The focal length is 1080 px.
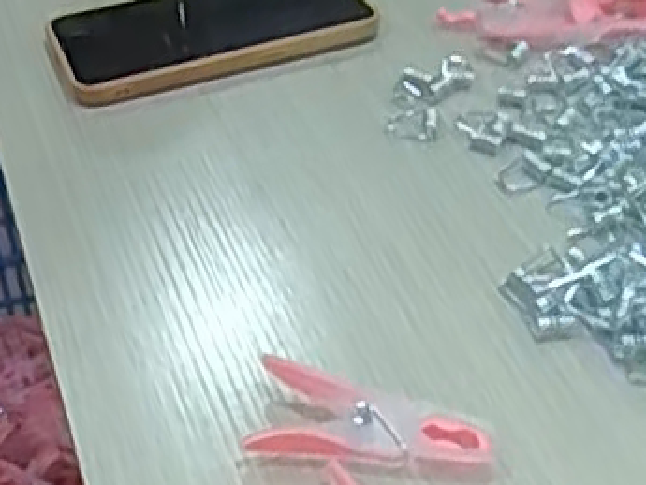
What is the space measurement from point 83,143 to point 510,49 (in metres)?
0.21

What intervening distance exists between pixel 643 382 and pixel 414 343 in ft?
0.25

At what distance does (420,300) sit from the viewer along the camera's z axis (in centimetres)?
40.9

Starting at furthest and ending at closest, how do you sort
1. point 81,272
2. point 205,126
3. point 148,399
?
point 205,126 → point 81,272 → point 148,399

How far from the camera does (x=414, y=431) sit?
35.4 cm

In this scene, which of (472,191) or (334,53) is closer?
(472,191)

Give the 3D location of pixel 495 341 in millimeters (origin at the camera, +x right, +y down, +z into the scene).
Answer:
(61, 35, 394)

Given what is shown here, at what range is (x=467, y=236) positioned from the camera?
1.419 ft

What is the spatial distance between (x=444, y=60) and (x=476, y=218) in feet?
0.37

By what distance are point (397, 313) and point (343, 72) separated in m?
0.16

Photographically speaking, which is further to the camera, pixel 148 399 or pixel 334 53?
pixel 334 53

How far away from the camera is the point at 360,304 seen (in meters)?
0.41

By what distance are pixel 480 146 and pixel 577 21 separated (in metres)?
0.11

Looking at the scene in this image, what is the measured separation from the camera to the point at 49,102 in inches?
19.93

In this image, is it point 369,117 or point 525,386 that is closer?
point 525,386

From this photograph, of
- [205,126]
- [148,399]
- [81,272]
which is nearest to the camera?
[148,399]

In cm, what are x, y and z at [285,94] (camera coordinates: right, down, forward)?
(-1.8, -7.1, 51.2)

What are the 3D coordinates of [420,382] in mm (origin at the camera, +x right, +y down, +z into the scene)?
(33, 48, 380)

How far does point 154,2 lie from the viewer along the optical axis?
1.830ft

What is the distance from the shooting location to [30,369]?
3.339ft

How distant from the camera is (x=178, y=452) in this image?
35.7 centimetres

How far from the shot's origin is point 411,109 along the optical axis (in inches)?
19.52

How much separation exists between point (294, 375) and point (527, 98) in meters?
0.20
